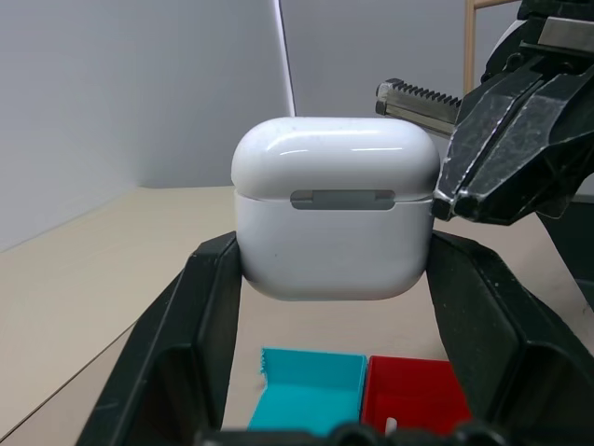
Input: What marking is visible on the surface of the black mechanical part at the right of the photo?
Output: Light scuffs and scratches
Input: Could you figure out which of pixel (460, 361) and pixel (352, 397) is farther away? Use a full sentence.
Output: Seen from the camera, of pixel (460, 361) and pixel (352, 397) the further one is pixel (352, 397).
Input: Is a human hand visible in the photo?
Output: No, none is visible.
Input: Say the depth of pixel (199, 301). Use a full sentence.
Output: From the look of it, pixel (199, 301) is 2.7 inches from the camera.
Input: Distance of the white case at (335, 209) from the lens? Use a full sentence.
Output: The white case at (335, 209) has a depth from the camera of 3.3 inches.
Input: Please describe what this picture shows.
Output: A gripper holds a glossy white rounded case above a pale surface with a turquoise container and a red container on it, while part of another black mechanical device is visible at the right.
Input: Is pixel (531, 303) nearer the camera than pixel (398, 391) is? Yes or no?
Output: yes
